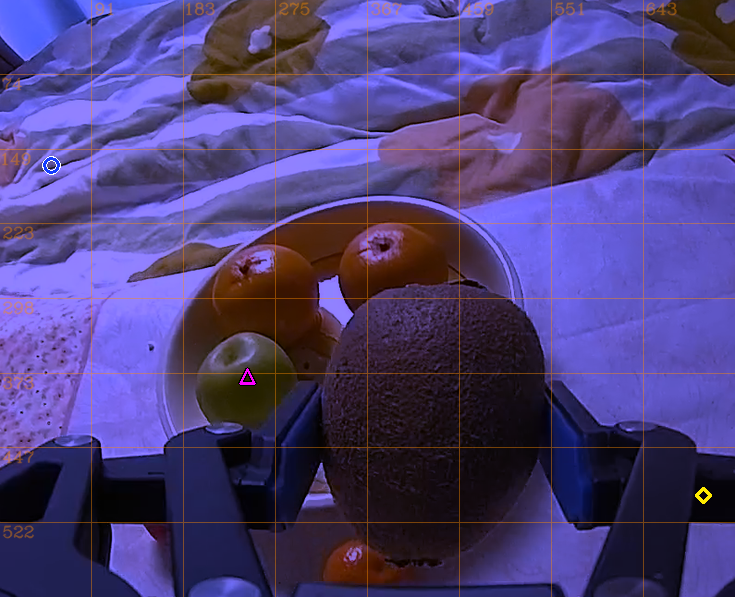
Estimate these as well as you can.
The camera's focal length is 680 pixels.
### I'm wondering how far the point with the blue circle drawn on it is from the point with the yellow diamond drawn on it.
roughly 1.130 metres

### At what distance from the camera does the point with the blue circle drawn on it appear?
roughly 1.034 metres

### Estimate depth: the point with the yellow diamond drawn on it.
roughly 0.087 metres

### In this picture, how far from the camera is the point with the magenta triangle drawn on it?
roughly 0.332 metres

